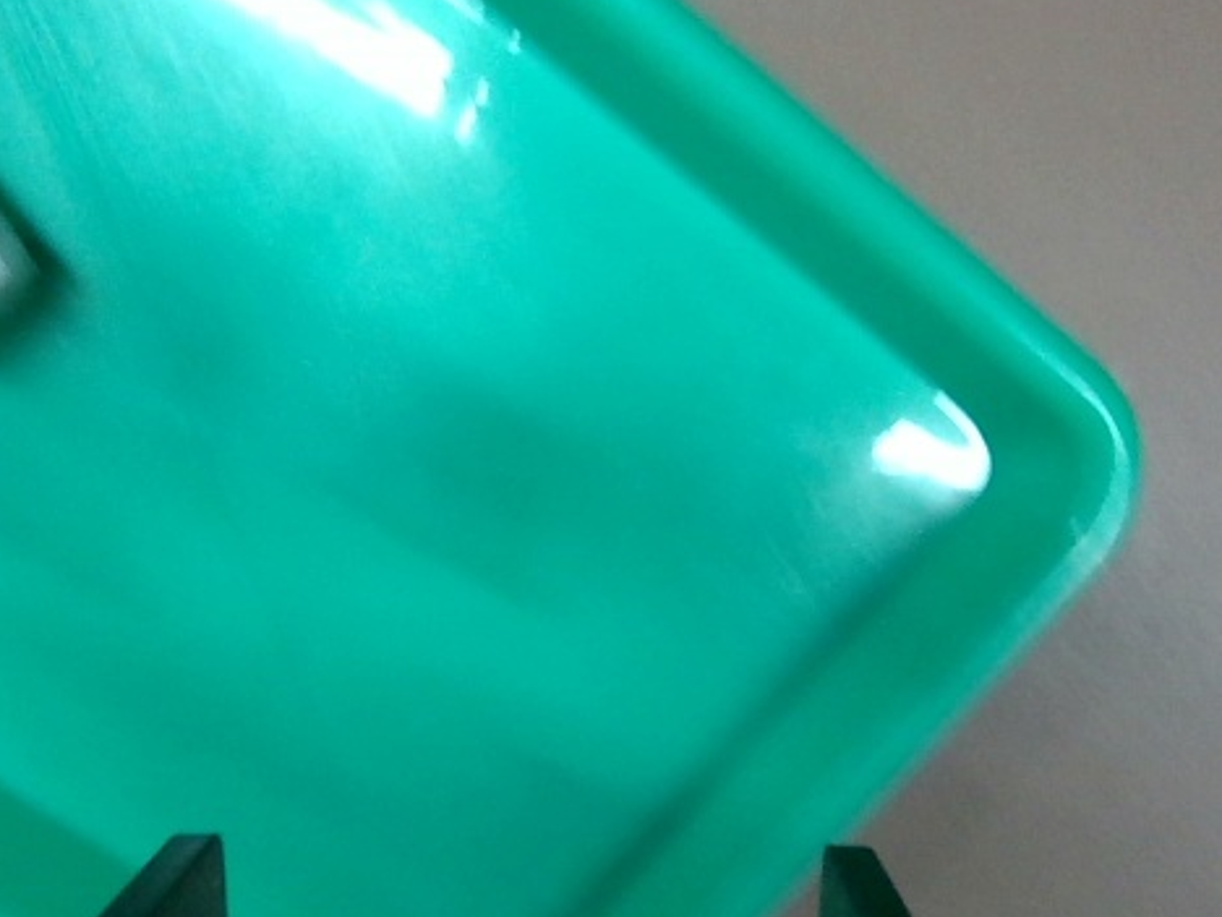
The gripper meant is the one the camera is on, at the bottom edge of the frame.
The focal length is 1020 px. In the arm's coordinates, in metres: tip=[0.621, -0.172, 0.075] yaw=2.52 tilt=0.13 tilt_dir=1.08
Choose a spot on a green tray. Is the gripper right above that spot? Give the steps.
Green tray: pixel (502, 489)
Going straight down, the gripper lands at: (538, 708)
Offset right in the image: about -0.006 m
Offset up in the image: about 0.053 m
Image right, in the arm's axes = (cos(yaw), sin(yaw)) = (cos(2.52), sin(2.52)) = (-0.813, 0.582)
Image up, in the arm's axes = (-sin(yaw), cos(yaw)) = (-0.582, -0.813)
Move = offset right * image right + offset up * image up = -0.006 * (-0.813, 0.582) + 0.053 * (-0.582, -0.813) = (-0.026, -0.047) m
Target = tip + move = (0.621, -0.172) + (-0.026, -0.047) = (0.595, -0.219) m
Length of the move = sqrt((-0.026)^2 + (-0.047)^2) = 0.054 m
Lined up (within 0.02 m)? 0.054 >= 0.02, so no
